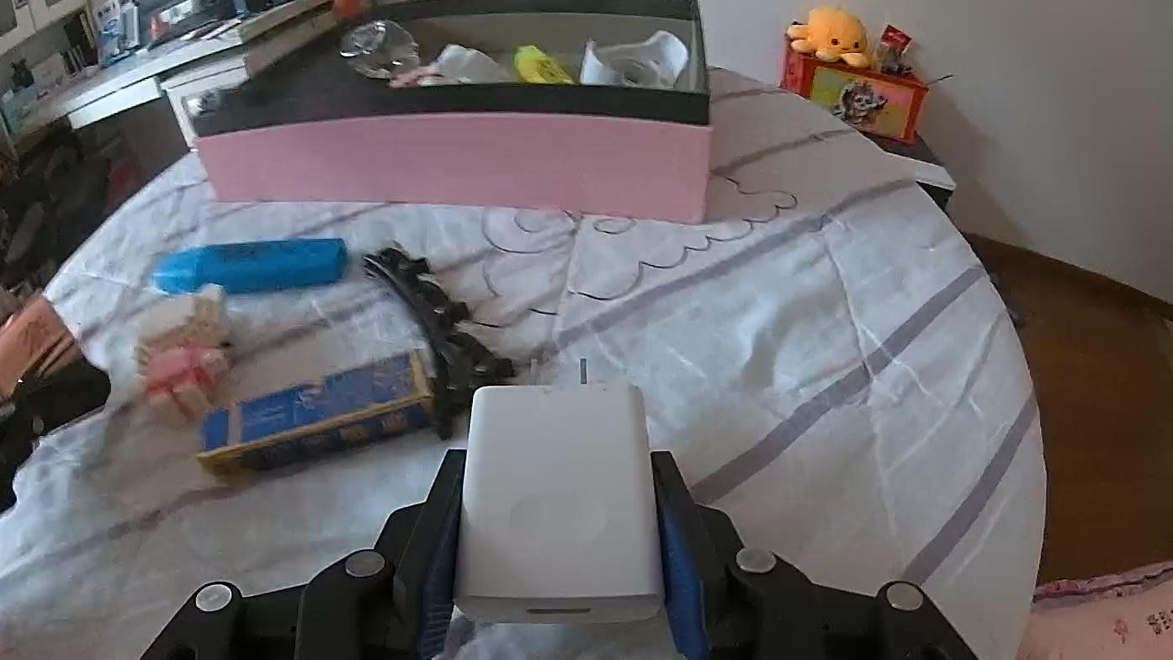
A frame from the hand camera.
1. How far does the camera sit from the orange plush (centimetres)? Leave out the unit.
84.3
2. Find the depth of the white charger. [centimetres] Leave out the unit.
8.9
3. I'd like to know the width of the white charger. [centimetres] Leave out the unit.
3.6
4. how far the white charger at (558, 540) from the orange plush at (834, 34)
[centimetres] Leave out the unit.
116.8
